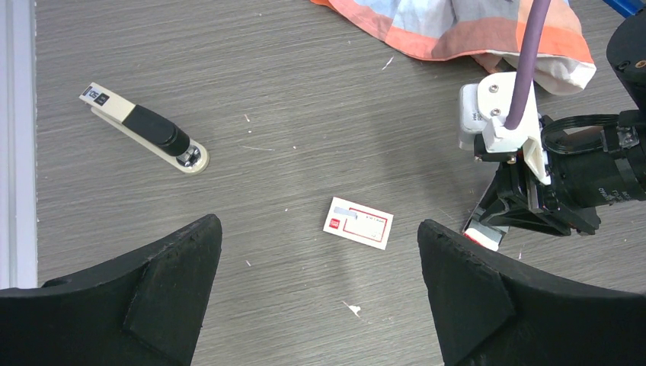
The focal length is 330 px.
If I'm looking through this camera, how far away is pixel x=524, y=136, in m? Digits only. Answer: 0.197
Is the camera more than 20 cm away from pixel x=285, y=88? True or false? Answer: True
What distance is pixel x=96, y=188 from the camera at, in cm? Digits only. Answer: 36.5
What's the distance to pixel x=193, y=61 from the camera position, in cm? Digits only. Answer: 40.2
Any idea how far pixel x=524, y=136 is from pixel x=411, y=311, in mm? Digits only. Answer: 218
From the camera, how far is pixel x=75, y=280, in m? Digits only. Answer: 0.074
